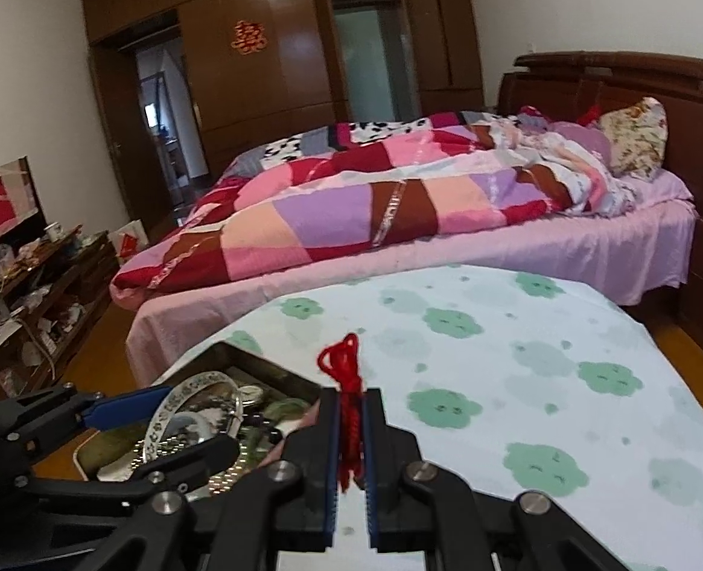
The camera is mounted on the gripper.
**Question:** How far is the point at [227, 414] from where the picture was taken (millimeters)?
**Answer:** 320 millimeters

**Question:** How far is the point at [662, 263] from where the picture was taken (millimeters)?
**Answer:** 936 millimeters

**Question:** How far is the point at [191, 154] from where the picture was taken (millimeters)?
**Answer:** 4263 millimeters

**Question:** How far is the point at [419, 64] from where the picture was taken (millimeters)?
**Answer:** 2811 millimeters

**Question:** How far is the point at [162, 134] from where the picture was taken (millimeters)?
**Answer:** 3758 millimeters

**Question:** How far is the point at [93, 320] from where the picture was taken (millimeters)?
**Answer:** 1783 millimeters

